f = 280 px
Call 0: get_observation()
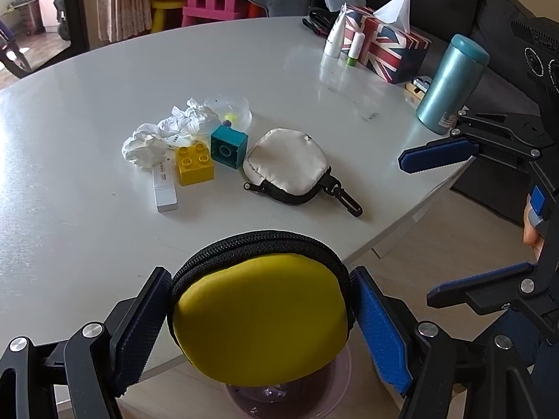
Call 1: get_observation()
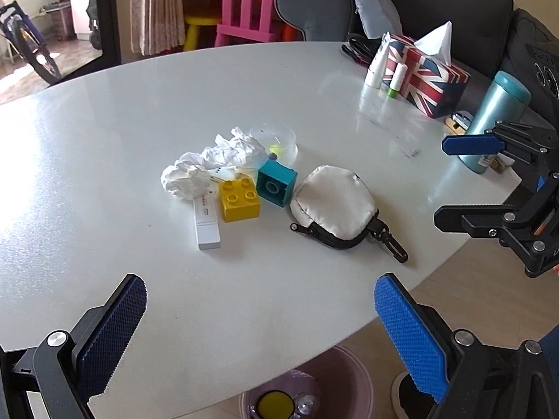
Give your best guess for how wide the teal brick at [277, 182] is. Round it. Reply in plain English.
Around 0.04 metres, I'd say.
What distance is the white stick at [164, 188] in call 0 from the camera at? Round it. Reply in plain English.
Somewhere near 0.24 metres.
